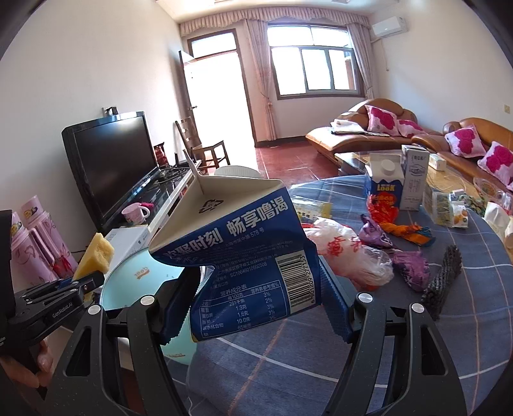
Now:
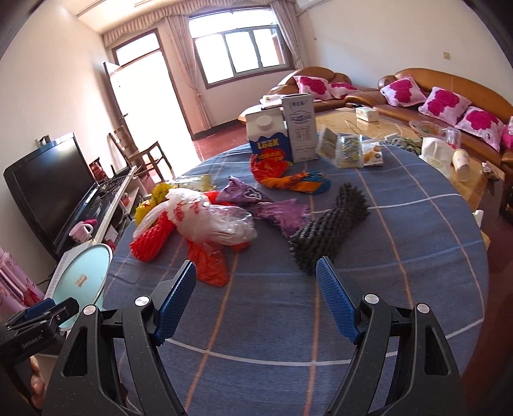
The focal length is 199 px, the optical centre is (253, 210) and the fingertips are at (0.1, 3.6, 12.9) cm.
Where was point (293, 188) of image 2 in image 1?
[406, 237]
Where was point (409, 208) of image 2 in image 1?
[482, 272]
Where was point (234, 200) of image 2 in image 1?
[373, 242]
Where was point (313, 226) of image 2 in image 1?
[441, 280]
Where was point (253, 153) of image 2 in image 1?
[371, 193]
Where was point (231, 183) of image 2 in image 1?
[369, 224]
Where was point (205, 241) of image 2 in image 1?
[353, 278]
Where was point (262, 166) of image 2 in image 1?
[380, 208]
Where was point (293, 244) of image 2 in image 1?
[428, 293]
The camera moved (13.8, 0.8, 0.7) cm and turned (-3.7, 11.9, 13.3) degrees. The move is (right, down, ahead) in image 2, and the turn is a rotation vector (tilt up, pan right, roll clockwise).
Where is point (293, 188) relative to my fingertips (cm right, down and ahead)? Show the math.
Match in image 1: (406, 237)
Lens distortion: too large to triangulate
Depth ≈ 30.0 cm
Right of the camera ≈ 6.2 cm
Down from the camera ≈ -3.4 cm
Offset = (right, down, depth) - fingertips = (6.2, -3.4, 30.0) - (0.1, 3.6, 12.9) = (6.1, -7.0, 17.1) cm
Between the fingers? no
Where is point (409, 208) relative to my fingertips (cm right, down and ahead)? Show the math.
Match in image 1: (482, 272)
Lens distortion: too large to triangulate
Depth ≈ 20.4 cm
Right of the camera ≈ 20.7 cm
Down from the camera ≈ -0.2 cm
Offset = (right, down, depth) - fingertips = (20.7, -0.2, 20.4) - (0.1, 3.6, 12.9) = (20.6, -3.8, 7.5) cm
Between the fingers? no
